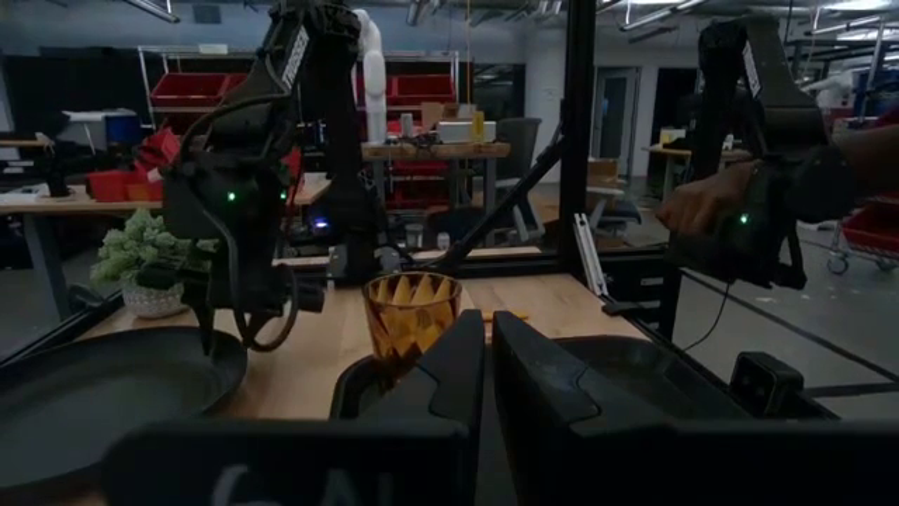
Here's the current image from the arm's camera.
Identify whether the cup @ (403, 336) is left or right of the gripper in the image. left
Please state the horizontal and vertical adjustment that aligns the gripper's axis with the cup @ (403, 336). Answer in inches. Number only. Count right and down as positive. -2.1, 5.7
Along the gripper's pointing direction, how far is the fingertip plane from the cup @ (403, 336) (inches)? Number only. 10.0
